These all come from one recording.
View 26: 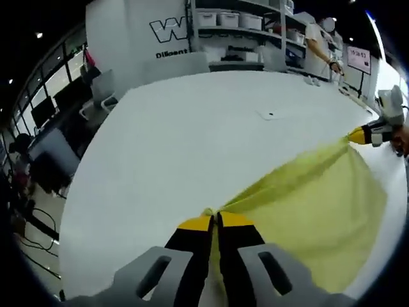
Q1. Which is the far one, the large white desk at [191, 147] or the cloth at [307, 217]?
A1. the large white desk

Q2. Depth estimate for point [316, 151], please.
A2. approx. 19.1 cm

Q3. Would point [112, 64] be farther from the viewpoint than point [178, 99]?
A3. yes

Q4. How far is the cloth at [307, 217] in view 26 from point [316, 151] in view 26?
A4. approx. 14.0 cm

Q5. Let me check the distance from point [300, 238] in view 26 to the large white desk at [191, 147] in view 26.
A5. approx. 20.4 cm

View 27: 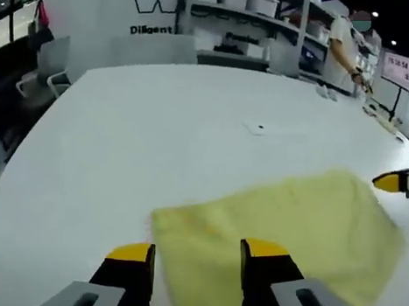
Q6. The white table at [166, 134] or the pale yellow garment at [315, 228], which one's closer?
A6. the pale yellow garment

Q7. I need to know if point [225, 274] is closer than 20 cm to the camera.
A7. yes

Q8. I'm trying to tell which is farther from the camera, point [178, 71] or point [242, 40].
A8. point [242, 40]

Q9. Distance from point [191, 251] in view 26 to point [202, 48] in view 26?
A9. approx. 222.9 cm

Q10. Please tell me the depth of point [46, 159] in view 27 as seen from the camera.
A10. approx. 20.9 cm

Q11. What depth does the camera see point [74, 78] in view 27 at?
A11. approx. 170.6 cm

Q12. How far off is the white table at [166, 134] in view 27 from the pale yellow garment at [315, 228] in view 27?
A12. approx. 26.0 cm

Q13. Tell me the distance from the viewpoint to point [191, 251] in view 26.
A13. approx. 6.1 cm

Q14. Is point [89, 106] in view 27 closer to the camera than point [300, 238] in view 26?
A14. no

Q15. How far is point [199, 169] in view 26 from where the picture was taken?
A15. approx. 19.0 cm

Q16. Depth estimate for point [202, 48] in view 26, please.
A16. approx. 158.2 cm

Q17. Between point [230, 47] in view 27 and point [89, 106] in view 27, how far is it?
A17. approx. 198.7 cm

